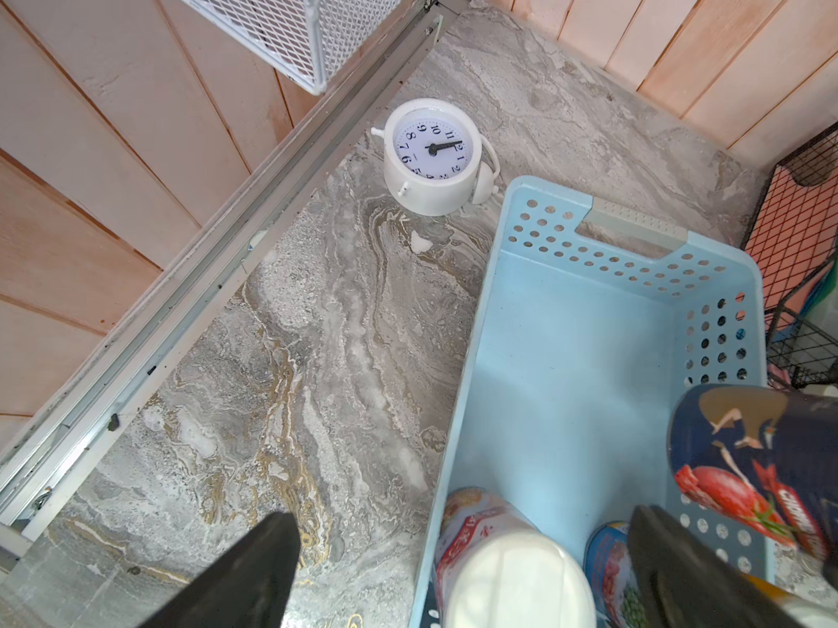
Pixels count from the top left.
Looking at this frame, how far are the fingertips from the white alarm clock?
Answer:
about 27.3 cm
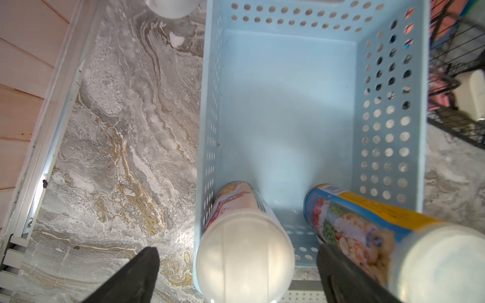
Looking at this frame, how far are the fingertips from the basket at (314, 102)?
Answer:
about 21.5 cm
